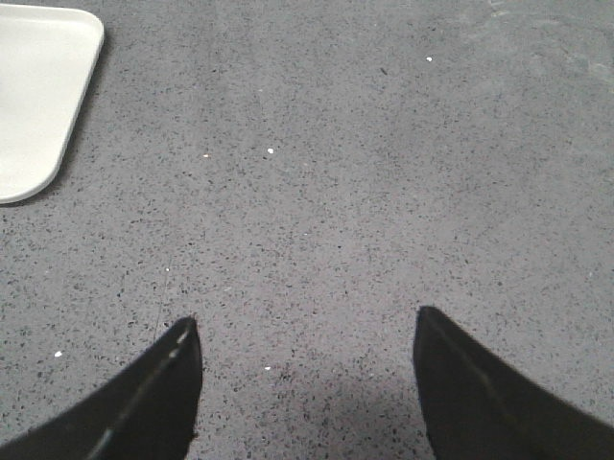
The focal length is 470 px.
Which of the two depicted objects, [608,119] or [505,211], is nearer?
[505,211]

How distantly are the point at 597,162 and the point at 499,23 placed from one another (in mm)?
200

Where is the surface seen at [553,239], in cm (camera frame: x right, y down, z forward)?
(19.3, 1.6, 37.0)

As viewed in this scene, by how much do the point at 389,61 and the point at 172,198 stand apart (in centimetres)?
25.8

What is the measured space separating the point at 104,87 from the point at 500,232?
0.35 m

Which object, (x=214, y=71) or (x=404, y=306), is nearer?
(x=404, y=306)

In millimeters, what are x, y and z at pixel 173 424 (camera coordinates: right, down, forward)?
(-25, 39, 90)

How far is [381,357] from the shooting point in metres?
0.31

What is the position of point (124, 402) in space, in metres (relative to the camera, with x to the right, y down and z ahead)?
(-0.029, 0.030, 0.077)

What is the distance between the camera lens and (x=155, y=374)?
0.09m

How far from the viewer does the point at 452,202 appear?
1.248 feet

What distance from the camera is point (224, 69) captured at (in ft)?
1.45

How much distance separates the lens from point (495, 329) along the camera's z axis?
1.063 feet

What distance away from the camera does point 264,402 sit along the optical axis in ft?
0.93

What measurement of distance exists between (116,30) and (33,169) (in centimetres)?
17.6

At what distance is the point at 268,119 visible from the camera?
0.41 metres

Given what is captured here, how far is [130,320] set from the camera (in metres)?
0.30

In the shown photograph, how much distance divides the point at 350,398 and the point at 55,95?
337mm

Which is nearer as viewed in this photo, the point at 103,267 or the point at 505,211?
the point at 103,267

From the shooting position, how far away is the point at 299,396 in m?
0.29

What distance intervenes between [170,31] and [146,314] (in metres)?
0.29

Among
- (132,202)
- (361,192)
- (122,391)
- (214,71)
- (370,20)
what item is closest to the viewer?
(122,391)

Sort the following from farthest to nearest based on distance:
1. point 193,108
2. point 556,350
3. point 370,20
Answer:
point 370,20 > point 193,108 > point 556,350
